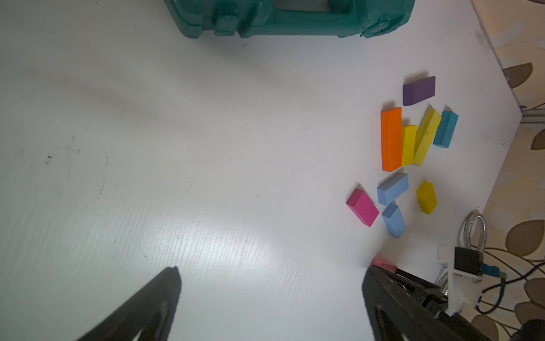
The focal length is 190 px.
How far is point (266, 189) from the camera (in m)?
0.226
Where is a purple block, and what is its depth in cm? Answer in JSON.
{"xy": [419, 90], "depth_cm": 29.2}
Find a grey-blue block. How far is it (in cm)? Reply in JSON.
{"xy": [392, 217], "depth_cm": 33.1}
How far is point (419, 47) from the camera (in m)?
0.295
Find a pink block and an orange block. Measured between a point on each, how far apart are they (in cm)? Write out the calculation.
Pink block: at (360, 204), depth ≈ 28.5 cm
Orange block: at (390, 116), depth ≈ 27.7 cm
Gap across the image ≈ 12.7 cm
Depth gap = 28.5 − 27.7 = 0.8 cm
Distance = √(gap across the image² + depth gap²) = √(12.7² + 0.8²) = 12.7 cm
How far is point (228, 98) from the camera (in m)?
0.187
